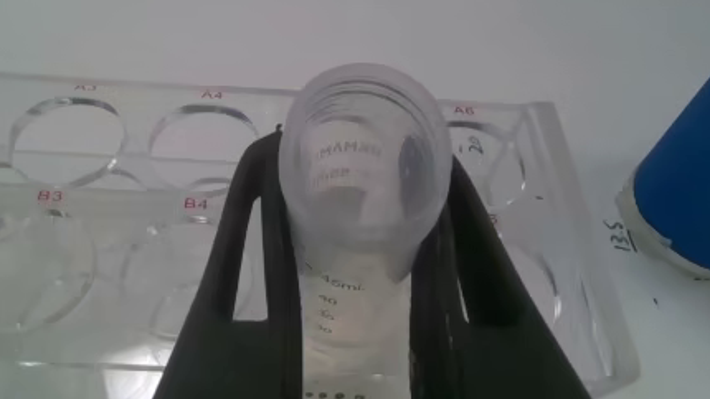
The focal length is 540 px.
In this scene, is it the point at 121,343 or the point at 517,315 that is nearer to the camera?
the point at 517,315

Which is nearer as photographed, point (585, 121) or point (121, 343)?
point (121, 343)

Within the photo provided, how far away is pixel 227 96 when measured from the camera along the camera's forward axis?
23.3 cm

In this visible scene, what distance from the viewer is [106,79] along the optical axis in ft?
0.741

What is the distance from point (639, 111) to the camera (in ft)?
0.889

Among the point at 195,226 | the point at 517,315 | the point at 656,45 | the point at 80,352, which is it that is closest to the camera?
the point at 517,315

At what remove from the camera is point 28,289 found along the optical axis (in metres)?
0.174

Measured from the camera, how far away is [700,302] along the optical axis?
22.0 cm

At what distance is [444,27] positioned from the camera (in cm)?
27.9

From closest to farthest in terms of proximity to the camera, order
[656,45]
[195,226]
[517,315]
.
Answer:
1. [517,315]
2. [195,226]
3. [656,45]

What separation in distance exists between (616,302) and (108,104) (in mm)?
219

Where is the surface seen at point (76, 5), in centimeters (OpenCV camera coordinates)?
(-13.5, -9.4, 24.4)

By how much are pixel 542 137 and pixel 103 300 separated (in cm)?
19.3

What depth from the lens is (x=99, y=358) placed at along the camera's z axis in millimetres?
165

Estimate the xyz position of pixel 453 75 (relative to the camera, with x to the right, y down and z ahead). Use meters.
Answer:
(0.047, -0.060, 0.263)

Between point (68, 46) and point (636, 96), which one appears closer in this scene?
point (68, 46)

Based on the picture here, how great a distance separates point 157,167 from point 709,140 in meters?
0.205

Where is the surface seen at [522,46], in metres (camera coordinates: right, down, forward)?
(0.085, -0.078, 0.280)

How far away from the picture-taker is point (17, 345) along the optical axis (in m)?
0.164

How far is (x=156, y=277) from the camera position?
0.605ft

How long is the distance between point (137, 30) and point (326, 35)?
3.57 inches

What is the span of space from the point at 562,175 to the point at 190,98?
0.164m

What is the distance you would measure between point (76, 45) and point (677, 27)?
0.316m
